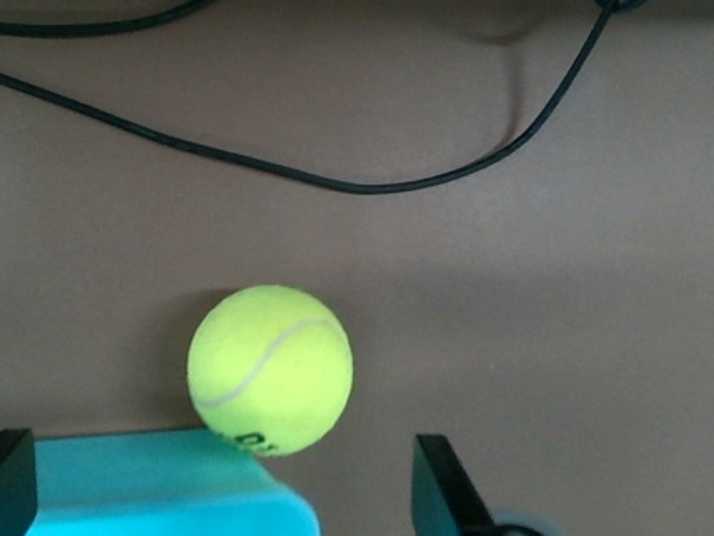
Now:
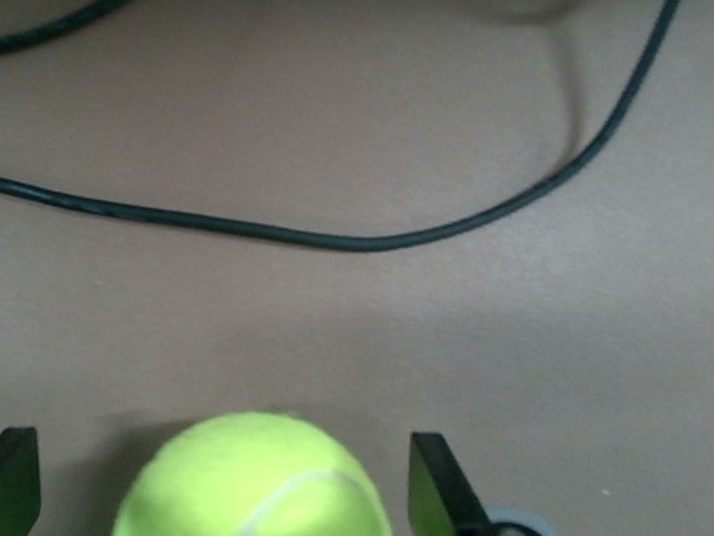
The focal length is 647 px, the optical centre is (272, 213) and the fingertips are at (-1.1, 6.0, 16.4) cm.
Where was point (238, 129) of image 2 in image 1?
[281, 100]
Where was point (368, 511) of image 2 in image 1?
[342, 348]
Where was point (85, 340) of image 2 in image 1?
[169, 232]
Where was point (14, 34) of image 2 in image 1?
[136, 18]
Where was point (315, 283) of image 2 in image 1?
[321, 211]
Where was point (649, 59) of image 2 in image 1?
[570, 81]
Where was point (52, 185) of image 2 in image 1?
[156, 127]
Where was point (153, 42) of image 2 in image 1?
[230, 33]
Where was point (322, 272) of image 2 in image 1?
[326, 204]
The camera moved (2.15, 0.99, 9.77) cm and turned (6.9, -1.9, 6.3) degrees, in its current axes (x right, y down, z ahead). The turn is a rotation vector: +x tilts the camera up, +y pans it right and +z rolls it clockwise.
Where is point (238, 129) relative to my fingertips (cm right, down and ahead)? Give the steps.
In image 1: (281, 100)
Lens distortion: small
Corrected for the turn = (281, 100) rotated by (-6.9, 1.9, -6.3) degrees = (294, 177)
Disparity in x = 294 − 238 = 56 px
Pixels from centre = 294 − 272 = 22 px
Depth = (focal length × move right − pixels from centre × move ahead) / disparity = (647 × 2.15 − 22 × 9.77) / 56 = (1391.05 − 214.94) / 56 = 1176.11 / 56 = 21.0 cm
Right of the camera = (x − centre x) × depth / focal length = (238 − 272) × 21.0 / 647 = -1.1 cm
Down from the camera = (y − centre y) × depth / focal length = (129 − 213) × 21.0 / 647 = -2.7 cm
From the fingertips = (right, down, depth) − fingertips = (-1.1, -2.7, 21.0) − (-1.1, 6.0, 16.4) = (0.0, -8.7, 4.6) cm
Would the fingertips close on that exact spot? no
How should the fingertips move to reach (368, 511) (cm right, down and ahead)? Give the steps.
In image 1: (342, 348)
Lens distortion: small
Corrected for the turn = (342, 348) rotated by (-6.9, 1.9, -6.3) degrees = (386, 422)
Disparity in y = 422 − 511 = -89 px
Pixels from centre = 422 − 213 = 209 px
Depth = (focal length × move down − pixels from centre × move ahead) / disparity = (647 × 0.99 − 209 × 9.77) / (-89) = (640.53 − 2041.93) / (-89) = -1401.4 / (-89) = 15.7 cm
Right of the camera = (x − centre x) × depth / focal length = (368 − 272) × 15.7 / 647 = 2.3 cm
Down from the camera = (y − centre y) × depth / focal length = (511 − 213) × 15.7 / 647 = 7.2 cm
From the fingertips = (right, down, depth) − fingertips = (2.3, 7.2, 15.7) − (-1.1, 6.0, 16.4) = (3.4, 1.2, -0.7) cm
Would the fingertips close on that exact spot? maybe
